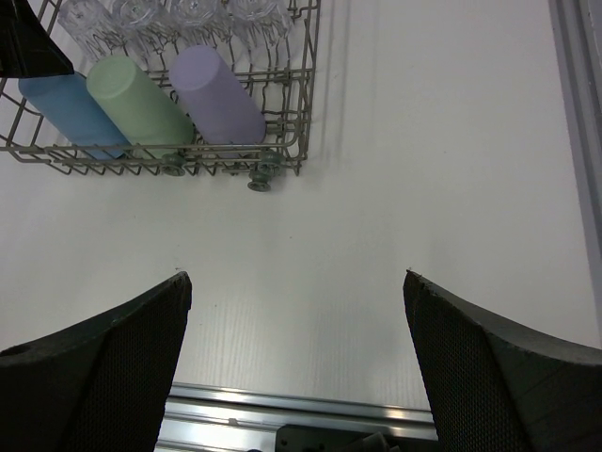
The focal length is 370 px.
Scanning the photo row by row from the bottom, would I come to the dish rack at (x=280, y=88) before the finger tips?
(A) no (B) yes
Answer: A
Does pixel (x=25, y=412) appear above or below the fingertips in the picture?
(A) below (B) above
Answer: A
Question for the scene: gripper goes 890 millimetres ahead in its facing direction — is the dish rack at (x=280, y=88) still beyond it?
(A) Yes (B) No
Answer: B
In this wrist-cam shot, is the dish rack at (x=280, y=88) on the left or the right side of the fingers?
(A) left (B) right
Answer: A
